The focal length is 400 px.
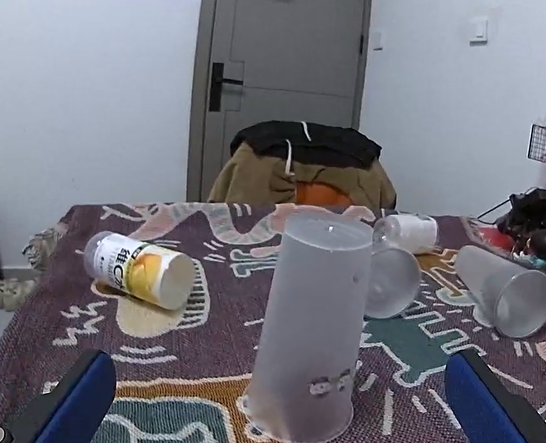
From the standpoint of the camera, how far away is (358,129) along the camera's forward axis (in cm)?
209.7

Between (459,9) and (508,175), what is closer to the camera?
(508,175)

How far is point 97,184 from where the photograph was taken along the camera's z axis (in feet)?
5.89

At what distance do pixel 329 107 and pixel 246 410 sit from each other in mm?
1927

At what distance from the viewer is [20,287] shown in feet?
5.46

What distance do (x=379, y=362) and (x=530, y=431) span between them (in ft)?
1.01

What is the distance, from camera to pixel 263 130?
4.306 ft

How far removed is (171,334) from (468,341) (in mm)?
322

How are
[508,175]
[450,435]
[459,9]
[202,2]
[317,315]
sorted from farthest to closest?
[202,2], [459,9], [508,175], [450,435], [317,315]

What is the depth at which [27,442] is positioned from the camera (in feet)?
0.20

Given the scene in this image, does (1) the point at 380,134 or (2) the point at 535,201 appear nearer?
(2) the point at 535,201

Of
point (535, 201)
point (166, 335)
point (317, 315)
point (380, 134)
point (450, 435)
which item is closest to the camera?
point (317, 315)

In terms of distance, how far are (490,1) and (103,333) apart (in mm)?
1515

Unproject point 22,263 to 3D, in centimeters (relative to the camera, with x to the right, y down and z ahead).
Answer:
(-132.1, 20.9, 177.4)

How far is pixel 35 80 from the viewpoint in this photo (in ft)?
5.05

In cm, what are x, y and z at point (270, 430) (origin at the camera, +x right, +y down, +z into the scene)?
(-0.2, 15.1, 25.7)

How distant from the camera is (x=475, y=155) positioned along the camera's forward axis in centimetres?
126.9

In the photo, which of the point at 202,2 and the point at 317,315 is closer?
the point at 317,315

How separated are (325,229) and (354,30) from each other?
2007mm

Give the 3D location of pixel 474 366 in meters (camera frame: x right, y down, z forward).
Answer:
(0.055, 0.039, 0.092)

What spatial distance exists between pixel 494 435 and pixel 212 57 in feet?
6.27

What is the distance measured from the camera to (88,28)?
1547 millimetres

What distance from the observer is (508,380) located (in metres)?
0.32
